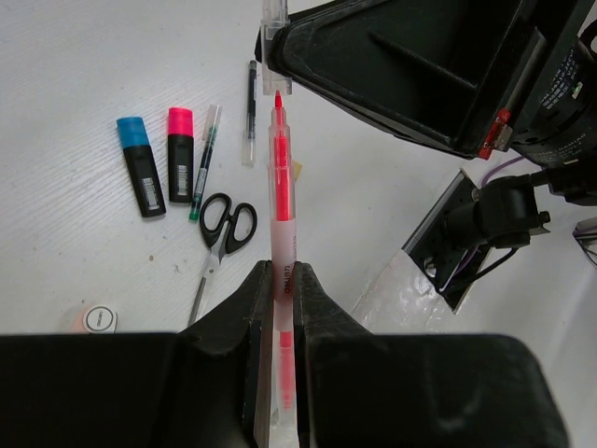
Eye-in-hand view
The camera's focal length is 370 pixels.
How wide is the blue-capped highlighter at (131, 128), so I know how far to open the claw?

Just about 0.025 metres.

Find the distance between the scissors at (225, 245) and the camera.

Maybe 0.399 metres.

how big is the blue-capped highlighter at (131, 128) lengthwise

Probably 0.104 metres.

From the camera, how far is the blue-capped highlighter at (131, 128)?

Its depth is about 0.369 metres.

What's the camera's distance to the pen at (210, 131)?

0.420 metres or so.

